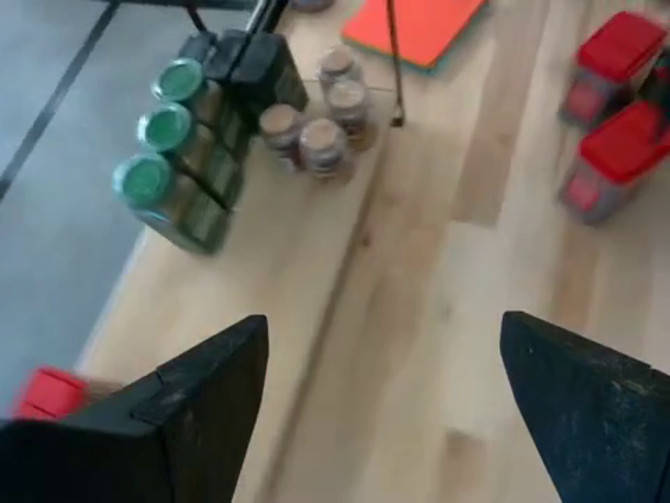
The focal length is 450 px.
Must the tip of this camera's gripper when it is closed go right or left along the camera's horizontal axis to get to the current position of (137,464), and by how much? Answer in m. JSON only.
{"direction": "left", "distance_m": 0.034}

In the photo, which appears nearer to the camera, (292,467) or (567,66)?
(292,467)

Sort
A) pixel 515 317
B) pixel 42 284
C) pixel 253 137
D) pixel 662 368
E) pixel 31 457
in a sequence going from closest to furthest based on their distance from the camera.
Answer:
pixel 31 457 < pixel 515 317 < pixel 662 368 < pixel 253 137 < pixel 42 284

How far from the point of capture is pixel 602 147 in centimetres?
33.6

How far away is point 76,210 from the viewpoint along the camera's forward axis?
159.2cm

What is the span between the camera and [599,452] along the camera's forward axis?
71 millimetres

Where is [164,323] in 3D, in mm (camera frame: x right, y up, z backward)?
(-152, -64, -402)

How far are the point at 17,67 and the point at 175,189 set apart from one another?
223.1 cm

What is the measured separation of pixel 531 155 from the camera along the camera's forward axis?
436mm

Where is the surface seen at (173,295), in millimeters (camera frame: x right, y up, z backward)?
(-146, -40, -411)

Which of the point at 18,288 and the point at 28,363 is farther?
the point at 18,288

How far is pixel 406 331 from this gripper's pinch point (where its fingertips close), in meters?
0.30

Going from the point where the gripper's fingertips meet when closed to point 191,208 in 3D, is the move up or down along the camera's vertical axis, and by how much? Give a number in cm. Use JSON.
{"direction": "up", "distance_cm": 5.4}

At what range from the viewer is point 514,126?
17.79 inches

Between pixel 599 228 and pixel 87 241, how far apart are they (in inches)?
61.33

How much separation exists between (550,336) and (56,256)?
5.754ft

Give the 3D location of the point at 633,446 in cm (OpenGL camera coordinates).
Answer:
(4.3, -2.8, -6.4)

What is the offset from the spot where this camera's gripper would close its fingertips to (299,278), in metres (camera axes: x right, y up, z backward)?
(-0.042, -0.004, -0.283)

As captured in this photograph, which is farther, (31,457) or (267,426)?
(267,426)

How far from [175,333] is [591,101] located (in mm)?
421

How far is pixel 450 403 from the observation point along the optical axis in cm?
37.0

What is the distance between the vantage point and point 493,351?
1.238 feet

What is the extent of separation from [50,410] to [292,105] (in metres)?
0.31

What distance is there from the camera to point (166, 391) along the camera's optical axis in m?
0.07

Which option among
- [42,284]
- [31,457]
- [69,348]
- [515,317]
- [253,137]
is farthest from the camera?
[42,284]

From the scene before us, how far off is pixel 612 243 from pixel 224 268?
13.49 inches

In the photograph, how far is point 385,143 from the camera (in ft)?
1.56
